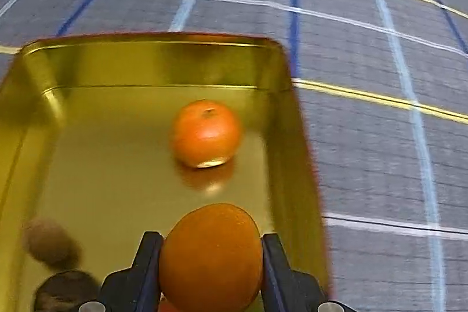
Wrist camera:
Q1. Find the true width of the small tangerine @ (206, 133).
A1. 0.041 m

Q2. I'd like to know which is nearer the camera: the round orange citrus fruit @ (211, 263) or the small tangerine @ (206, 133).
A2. The round orange citrus fruit

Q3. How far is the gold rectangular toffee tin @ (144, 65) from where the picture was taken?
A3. 0.235 m

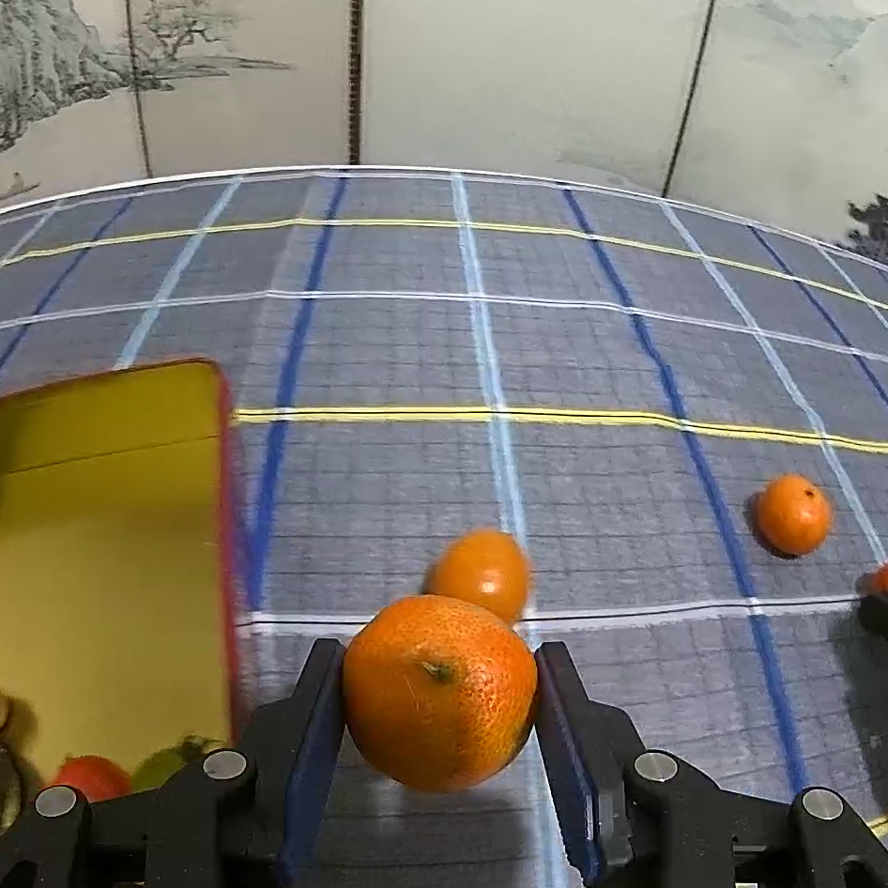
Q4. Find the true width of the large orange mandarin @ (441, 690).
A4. 0.036 m

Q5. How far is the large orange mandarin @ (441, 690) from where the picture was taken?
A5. 0.098 m

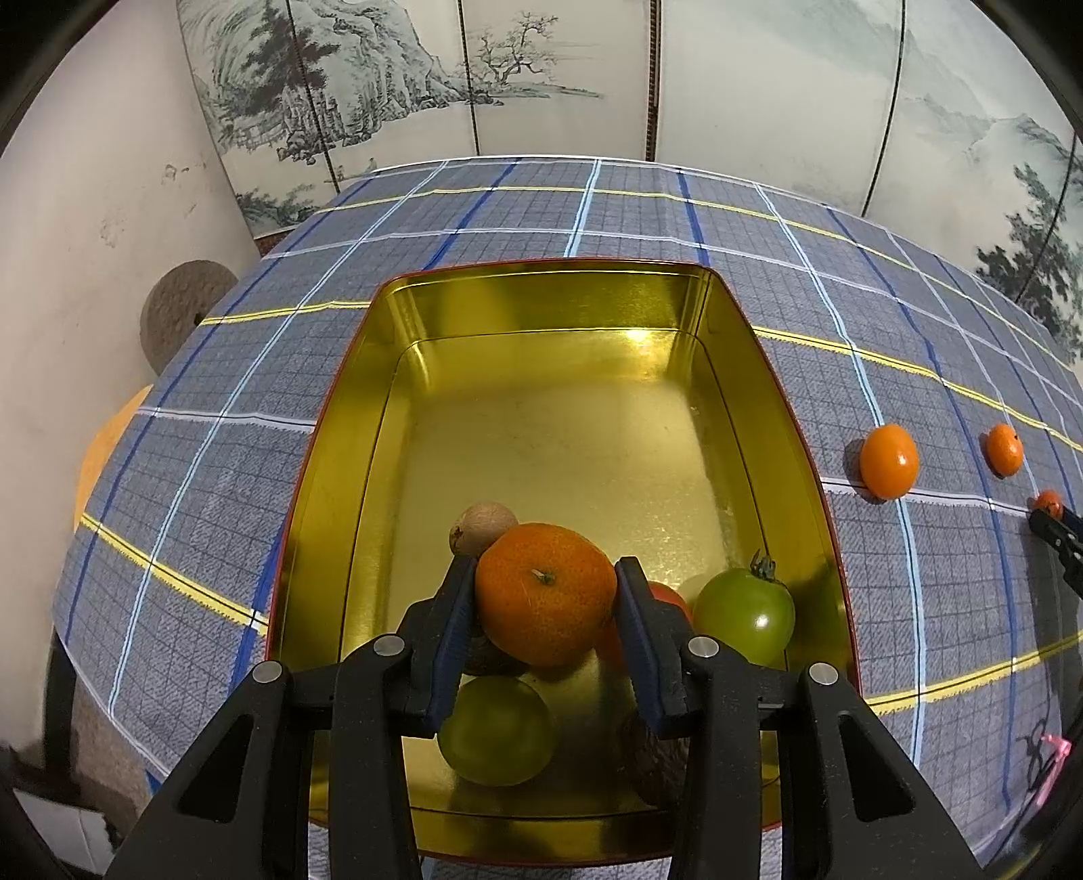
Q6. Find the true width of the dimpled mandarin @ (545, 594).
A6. 0.039 m

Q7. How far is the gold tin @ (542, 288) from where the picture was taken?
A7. 0.205 m

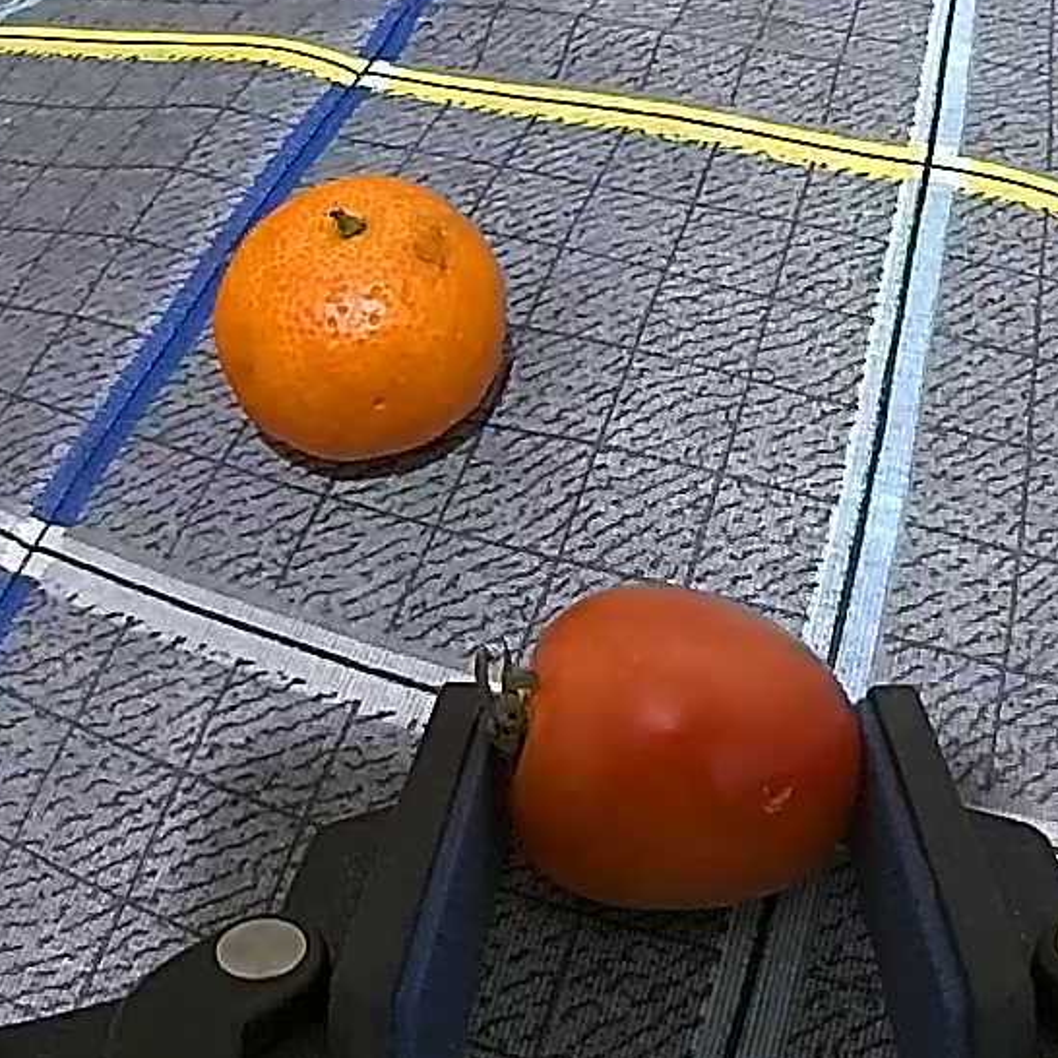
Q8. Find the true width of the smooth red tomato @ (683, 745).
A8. 0.031 m

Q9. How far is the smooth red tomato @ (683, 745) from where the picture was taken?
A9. 0.100 m

